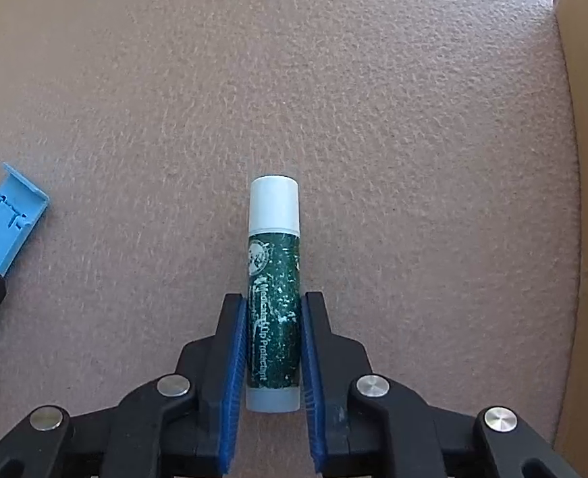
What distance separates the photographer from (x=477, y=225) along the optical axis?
14.0cm

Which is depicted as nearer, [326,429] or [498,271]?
[326,429]

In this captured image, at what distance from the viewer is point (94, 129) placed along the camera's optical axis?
16.6 cm

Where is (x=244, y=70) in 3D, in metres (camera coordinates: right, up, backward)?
(-0.021, 0.072, -0.168)

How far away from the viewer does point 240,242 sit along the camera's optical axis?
146 millimetres

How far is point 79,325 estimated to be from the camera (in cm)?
14.1

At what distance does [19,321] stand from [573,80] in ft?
0.86

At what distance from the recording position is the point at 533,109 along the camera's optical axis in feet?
0.50

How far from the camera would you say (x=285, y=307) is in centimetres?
11.0

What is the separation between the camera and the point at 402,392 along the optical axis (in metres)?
0.08

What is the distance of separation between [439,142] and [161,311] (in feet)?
0.40

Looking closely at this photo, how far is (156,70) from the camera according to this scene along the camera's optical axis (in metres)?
0.17

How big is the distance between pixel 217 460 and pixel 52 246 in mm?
127

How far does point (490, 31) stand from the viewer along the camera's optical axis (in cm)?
16.5

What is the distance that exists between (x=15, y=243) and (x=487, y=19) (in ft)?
0.78

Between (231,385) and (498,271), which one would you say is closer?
(231,385)

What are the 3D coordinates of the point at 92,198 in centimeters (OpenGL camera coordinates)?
(-8.2, 1.5, -15.6)

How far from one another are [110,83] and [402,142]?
135 millimetres

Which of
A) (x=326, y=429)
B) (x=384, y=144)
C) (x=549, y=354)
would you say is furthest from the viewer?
(x=384, y=144)

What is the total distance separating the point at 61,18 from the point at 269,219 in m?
0.19

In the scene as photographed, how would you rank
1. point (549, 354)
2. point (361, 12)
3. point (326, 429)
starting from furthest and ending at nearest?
point (361, 12)
point (549, 354)
point (326, 429)

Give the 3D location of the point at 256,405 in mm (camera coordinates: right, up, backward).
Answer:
(-10, -45, -105)

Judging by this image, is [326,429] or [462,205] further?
[462,205]
